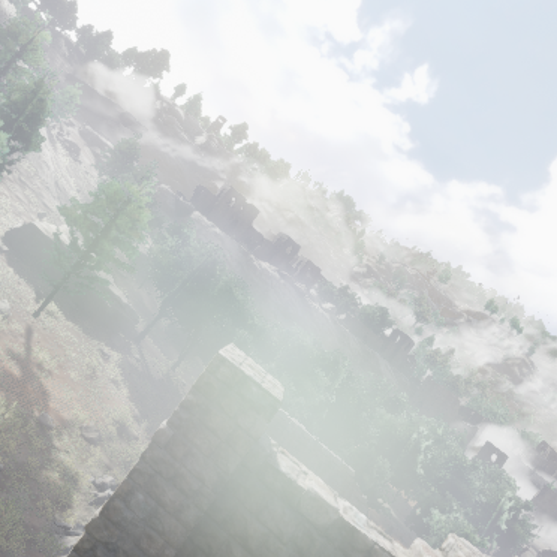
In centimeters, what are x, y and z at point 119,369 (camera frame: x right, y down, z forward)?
(-1188, 661, 3664)

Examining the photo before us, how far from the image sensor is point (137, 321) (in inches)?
1786

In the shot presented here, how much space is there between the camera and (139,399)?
37.5 metres

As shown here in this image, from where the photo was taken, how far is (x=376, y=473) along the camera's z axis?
5011 centimetres

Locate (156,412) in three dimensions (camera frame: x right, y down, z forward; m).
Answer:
(-9.33, 10.11, 37.79)

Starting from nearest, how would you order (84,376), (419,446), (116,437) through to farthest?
(116,437)
(84,376)
(419,446)

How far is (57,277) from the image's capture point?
1591 inches

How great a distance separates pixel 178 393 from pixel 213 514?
39507 millimetres

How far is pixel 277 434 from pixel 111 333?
1760 centimetres

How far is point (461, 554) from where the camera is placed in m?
7.80

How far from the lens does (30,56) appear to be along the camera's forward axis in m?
43.8

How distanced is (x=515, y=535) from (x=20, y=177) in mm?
79020

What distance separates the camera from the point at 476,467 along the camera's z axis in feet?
225

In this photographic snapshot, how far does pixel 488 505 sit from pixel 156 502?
252 ft

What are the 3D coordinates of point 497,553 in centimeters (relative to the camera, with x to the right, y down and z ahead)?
(3396, 4207, 7635)

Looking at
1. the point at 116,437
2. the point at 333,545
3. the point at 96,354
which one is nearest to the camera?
the point at 333,545

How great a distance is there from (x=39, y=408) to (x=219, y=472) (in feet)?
73.3

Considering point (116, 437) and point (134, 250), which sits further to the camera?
point (134, 250)

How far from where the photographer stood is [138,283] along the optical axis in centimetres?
6797

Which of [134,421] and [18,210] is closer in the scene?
[134,421]

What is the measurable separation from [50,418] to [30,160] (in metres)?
37.0

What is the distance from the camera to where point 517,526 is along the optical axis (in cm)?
7009

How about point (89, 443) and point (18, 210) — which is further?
point (18, 210)
